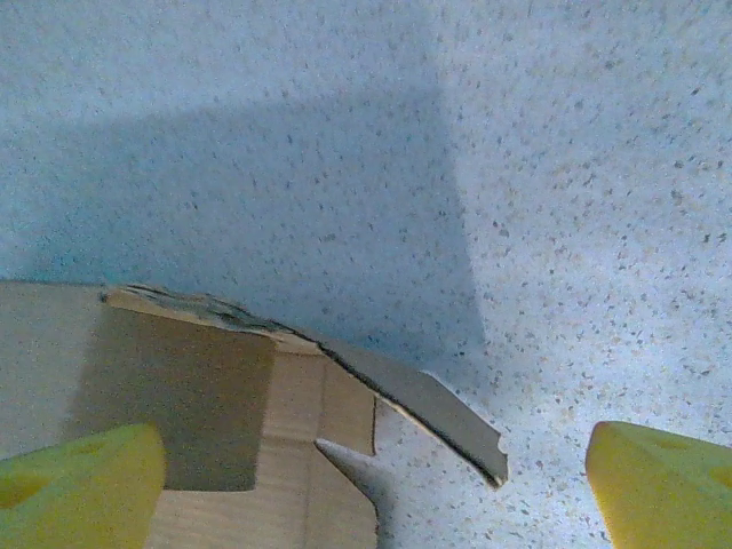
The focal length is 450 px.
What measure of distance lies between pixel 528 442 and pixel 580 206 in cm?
12.4

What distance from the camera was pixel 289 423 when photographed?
261 millimetres

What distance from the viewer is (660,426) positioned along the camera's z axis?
0.683 ft

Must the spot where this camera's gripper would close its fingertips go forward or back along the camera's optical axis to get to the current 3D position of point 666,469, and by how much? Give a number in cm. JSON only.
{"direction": "back", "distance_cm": 2.3}

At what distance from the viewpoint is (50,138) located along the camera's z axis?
358 millimetres

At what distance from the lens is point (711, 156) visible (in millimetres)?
219

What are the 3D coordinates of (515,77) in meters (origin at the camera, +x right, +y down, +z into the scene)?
(0.084, -0.116, 0.255)

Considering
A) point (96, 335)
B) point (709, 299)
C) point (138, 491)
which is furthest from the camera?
point (709, 299)

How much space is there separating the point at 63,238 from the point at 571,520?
0.381m

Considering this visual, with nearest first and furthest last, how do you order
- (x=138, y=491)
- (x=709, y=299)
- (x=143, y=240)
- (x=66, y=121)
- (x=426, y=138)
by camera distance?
1. (x=138, y=491)
2. (x=709, y=299)
3. (x=426, y=138)
4. (x=143, y=240)
5. (x=66, y=121)

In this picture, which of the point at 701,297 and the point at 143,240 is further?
the point at 143,240

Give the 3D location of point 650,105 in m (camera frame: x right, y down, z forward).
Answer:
(0.148, -0.091, 0.231)

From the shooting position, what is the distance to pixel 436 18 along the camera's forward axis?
27.5cm

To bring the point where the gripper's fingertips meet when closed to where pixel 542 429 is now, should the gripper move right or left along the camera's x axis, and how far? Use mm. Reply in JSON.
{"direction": "right", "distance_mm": 86}

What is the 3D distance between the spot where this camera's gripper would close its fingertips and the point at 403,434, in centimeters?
15.8

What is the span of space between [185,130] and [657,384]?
328 millimetres

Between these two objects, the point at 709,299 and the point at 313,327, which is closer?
the point at 709,299

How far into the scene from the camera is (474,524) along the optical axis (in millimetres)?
225

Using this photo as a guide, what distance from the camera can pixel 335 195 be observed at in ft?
0.906

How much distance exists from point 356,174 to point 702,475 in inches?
9.23

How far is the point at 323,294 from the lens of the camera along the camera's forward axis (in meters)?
0.268

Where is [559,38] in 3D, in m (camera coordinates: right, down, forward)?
(0.109, -0.136, 0.251)

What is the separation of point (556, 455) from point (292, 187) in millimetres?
214

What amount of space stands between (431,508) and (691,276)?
0.569ft

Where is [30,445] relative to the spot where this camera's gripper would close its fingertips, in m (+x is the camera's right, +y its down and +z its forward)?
(-0.086, 0.007, 0.018)

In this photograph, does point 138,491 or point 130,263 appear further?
point 130,263

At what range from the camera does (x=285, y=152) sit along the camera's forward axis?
29.2 centimetres
